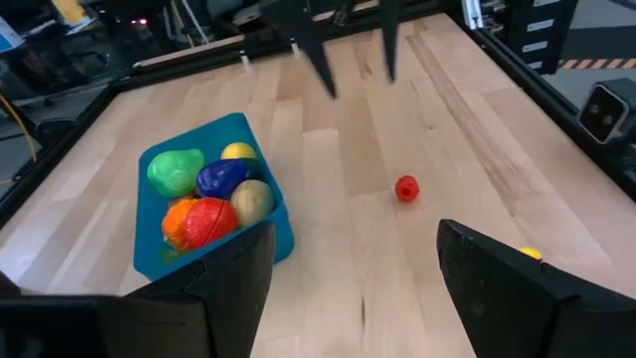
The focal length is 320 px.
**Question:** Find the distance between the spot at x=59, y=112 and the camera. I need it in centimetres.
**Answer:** 335

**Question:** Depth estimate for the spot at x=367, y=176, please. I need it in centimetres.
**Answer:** 34

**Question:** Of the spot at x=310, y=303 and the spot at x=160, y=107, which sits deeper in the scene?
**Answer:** spot at x=160, y=107

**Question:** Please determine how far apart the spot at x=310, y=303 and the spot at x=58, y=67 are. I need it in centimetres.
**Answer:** 458

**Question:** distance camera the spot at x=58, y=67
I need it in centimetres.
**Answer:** 352

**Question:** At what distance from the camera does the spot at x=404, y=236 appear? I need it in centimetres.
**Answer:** 28

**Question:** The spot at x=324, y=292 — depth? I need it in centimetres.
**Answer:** 26

